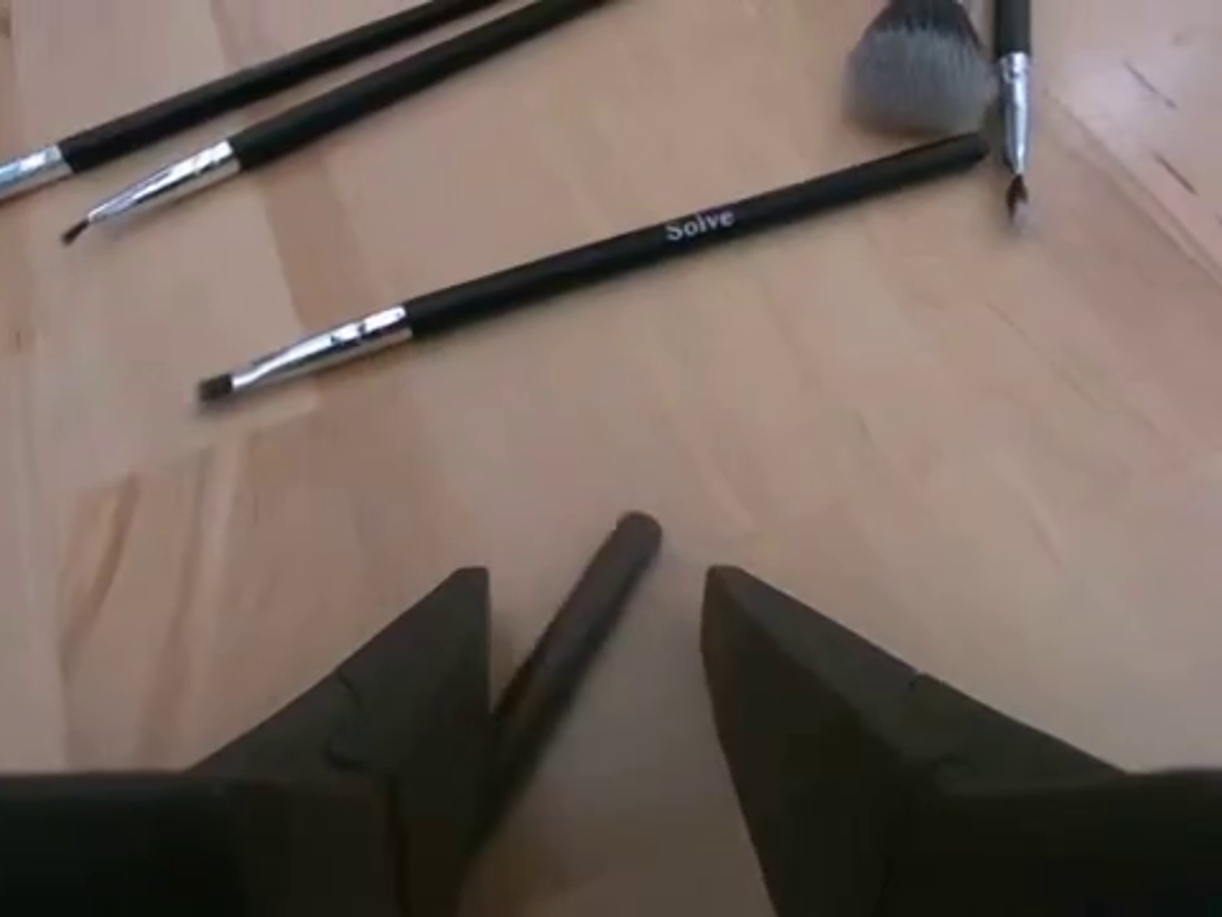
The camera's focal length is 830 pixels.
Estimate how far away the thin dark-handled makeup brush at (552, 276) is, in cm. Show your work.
Actual size ≈ 13.0 cm
Endpoints: (199, 387), (984, 142)
Size in pixels = √((984 − 199)² + (387 − 142)²) = 822 px
Depth = focal length × actual size / size in pixels = 830 × 13.0 / 822 = 13.1 cm
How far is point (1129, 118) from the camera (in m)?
0.136
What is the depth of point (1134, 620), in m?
0.100
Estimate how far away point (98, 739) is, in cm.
10.4
